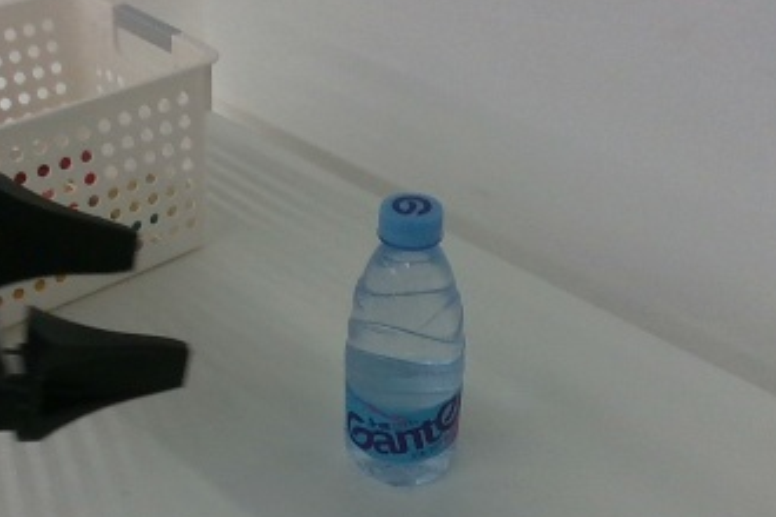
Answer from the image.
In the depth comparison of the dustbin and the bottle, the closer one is the bottle.
